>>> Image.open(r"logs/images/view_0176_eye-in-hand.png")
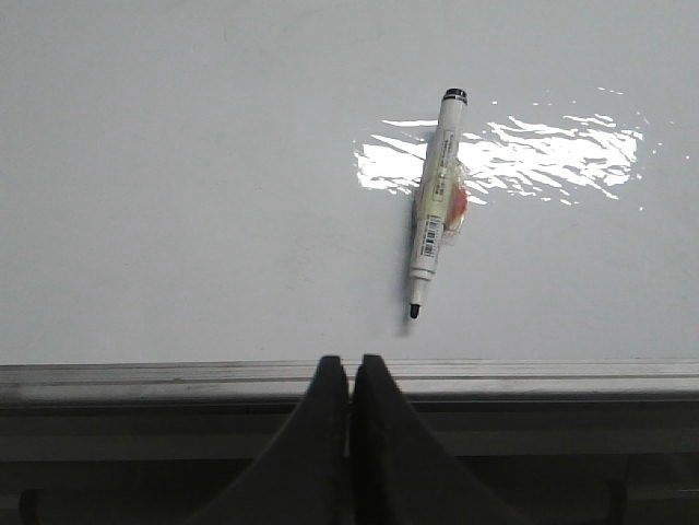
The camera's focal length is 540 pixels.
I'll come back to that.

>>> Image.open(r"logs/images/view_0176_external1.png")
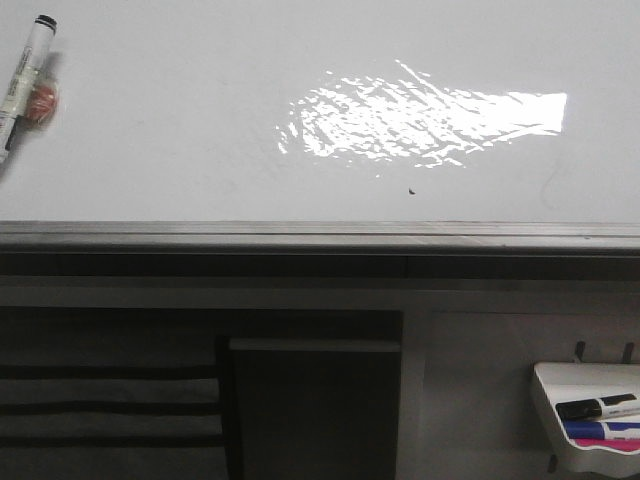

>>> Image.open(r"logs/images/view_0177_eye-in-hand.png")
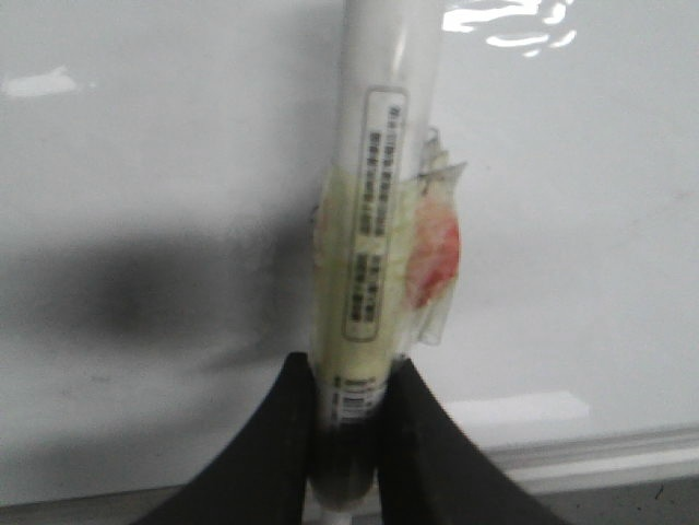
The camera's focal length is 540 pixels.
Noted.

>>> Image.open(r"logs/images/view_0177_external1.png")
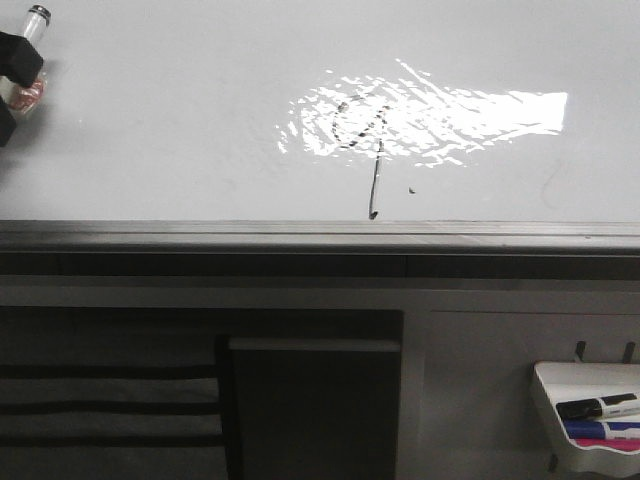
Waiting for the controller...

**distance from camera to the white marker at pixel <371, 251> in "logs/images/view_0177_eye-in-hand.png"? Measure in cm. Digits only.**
9

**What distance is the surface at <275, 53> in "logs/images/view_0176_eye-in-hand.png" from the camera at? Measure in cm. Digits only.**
36

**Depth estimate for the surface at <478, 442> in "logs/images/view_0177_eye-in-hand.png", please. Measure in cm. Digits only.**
16

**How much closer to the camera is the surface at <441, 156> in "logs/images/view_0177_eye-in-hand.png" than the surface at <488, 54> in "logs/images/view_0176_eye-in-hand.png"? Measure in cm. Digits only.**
26

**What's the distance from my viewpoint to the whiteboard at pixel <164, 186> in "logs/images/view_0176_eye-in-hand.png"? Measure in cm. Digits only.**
32

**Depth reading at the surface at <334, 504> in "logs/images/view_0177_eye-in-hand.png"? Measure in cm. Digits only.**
10

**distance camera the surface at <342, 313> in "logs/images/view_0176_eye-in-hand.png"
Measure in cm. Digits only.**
30

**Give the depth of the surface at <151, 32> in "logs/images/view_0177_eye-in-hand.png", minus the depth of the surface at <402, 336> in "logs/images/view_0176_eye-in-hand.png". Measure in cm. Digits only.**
-20

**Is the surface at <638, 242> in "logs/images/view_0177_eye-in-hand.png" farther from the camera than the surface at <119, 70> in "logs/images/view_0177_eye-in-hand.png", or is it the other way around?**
surface at <638, 242> in "logs/images/view_0177_eye-in-hand.png"

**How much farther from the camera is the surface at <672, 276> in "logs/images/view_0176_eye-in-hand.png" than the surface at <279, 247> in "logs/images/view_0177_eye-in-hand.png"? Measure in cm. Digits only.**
19

